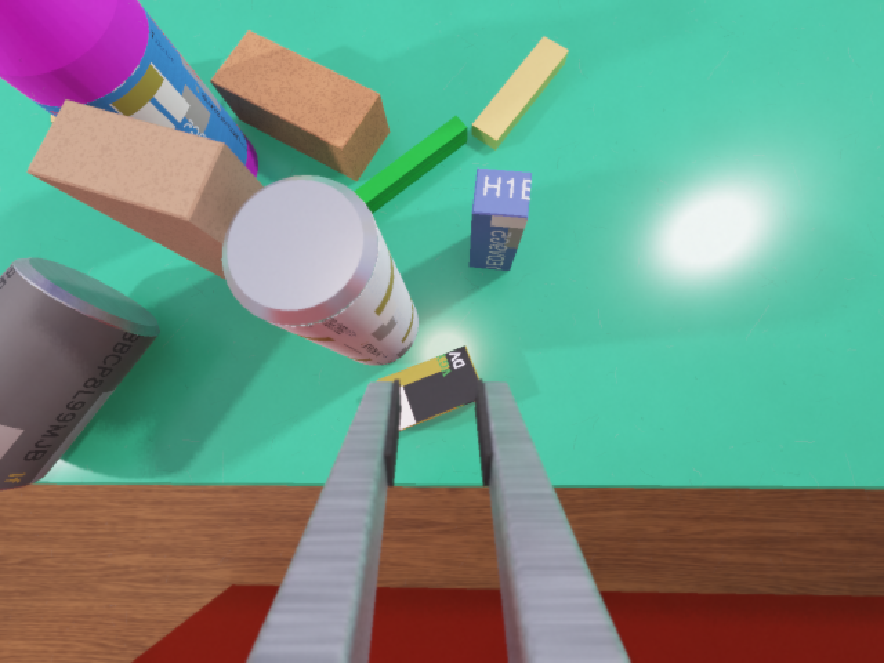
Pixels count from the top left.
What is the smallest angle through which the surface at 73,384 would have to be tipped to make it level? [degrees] around 72°
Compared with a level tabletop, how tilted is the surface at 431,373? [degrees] around 0°
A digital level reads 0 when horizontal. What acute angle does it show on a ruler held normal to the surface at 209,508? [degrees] around 90°
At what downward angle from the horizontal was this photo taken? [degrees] around 79°
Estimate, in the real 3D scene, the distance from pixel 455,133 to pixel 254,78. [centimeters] around 13 cm
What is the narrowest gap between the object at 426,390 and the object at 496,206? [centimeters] around 5 cm
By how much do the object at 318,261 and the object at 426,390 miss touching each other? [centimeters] around 1 cm
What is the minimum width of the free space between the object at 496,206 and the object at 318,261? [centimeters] around 4 cm
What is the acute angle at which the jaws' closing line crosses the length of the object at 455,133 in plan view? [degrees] around 39°
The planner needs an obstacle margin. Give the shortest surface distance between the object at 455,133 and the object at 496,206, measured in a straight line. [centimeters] around 6 cm
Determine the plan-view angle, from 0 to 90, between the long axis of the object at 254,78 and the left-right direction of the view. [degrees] around 30°
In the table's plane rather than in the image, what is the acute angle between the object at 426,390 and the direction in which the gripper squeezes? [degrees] around 21°
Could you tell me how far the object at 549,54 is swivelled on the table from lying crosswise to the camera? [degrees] around 53°
